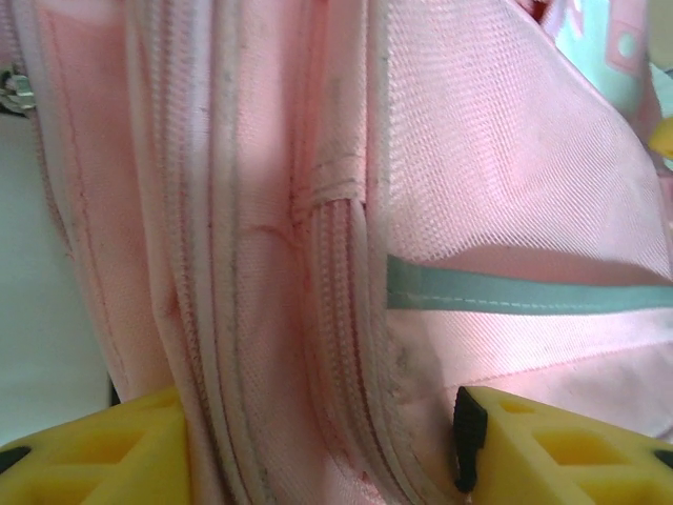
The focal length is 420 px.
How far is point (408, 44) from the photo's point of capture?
88mm

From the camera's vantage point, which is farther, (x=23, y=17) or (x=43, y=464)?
(x=23, y=17)

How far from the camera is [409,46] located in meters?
0.088

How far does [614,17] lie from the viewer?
0.678 feet

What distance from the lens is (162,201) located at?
74 mm

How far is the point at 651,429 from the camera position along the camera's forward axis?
0.166 m

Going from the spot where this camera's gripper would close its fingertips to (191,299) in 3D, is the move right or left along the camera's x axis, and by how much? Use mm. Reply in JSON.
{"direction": "left", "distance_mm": 27}

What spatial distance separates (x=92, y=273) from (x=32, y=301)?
37mm

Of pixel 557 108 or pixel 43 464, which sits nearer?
pixel 43 464

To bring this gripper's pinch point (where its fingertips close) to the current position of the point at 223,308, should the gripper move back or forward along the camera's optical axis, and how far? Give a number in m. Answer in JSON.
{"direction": "back", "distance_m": 0.020}

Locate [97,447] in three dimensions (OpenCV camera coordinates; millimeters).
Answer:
(-40, 32, 69)

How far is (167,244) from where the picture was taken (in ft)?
0.247

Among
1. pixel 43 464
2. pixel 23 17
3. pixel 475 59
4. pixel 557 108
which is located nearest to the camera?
pixel 43 464

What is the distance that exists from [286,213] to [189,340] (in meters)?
0.030

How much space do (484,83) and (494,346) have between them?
0.241 feet

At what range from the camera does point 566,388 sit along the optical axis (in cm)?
14.3

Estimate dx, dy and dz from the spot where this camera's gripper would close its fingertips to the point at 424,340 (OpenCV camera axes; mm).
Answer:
(20, -14, 5)

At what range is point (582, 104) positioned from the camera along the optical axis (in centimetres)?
15.9

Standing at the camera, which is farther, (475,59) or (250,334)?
(475,59)

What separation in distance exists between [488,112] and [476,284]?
49 mm

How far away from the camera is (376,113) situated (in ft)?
0.259

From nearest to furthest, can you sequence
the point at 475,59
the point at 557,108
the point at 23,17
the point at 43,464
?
1. the point at 43,464
2. the point at 23,17
3. the point at 475,59
4. the point at 557,108

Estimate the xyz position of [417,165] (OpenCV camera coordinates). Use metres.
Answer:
(0.019, -0.020, 0.094)

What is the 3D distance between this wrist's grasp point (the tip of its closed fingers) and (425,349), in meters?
0.024

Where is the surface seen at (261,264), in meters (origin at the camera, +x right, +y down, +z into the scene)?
(-0.014, 0.002, 0.079)

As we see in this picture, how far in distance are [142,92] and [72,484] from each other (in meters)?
0.064

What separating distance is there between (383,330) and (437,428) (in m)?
0.031
